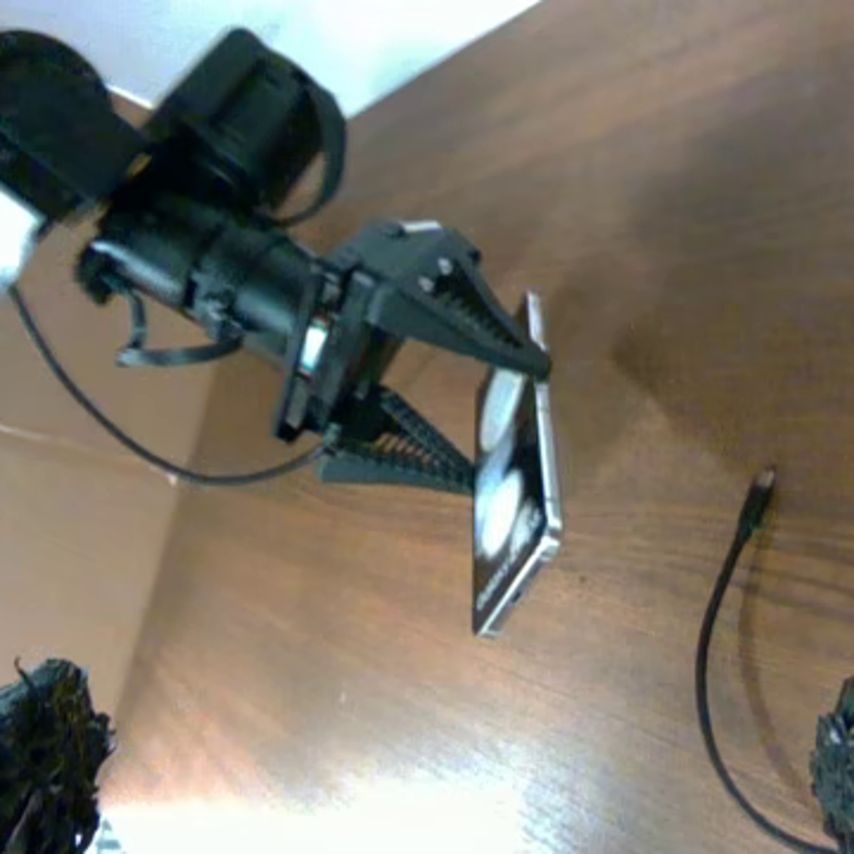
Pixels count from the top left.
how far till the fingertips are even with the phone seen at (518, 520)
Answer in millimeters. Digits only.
184
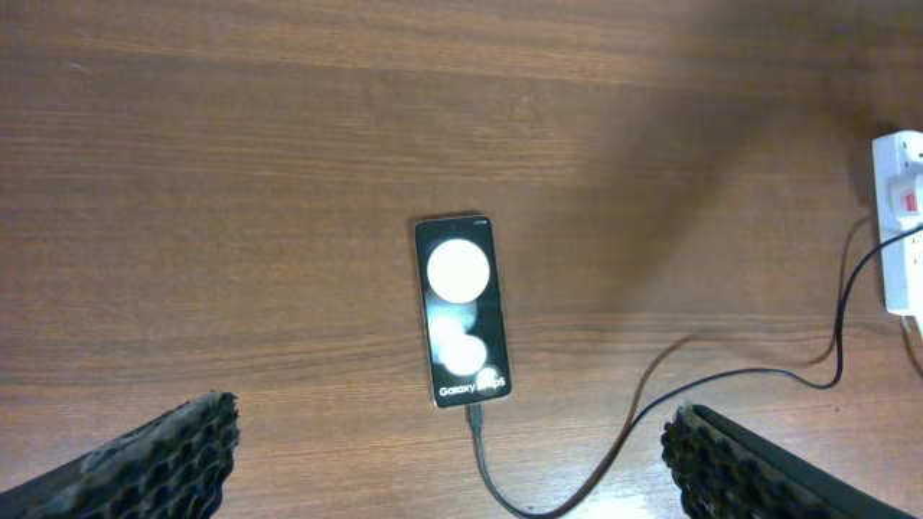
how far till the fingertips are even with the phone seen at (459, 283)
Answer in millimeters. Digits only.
297
